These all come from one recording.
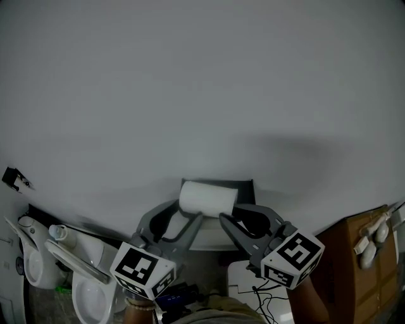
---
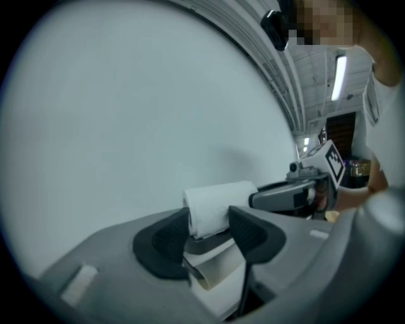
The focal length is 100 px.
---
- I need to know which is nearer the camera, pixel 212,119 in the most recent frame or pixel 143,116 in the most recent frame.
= pixel 143,116 in the most recent frame
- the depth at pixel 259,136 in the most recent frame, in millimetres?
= 410
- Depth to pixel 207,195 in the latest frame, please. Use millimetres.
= 117
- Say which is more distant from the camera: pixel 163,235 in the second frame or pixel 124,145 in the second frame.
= pixel 124,145 in the second frame
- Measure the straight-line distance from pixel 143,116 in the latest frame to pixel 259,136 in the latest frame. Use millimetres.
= 459
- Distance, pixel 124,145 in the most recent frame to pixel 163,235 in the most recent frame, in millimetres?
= 126
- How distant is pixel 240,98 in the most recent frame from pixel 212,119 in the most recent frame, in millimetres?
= 239
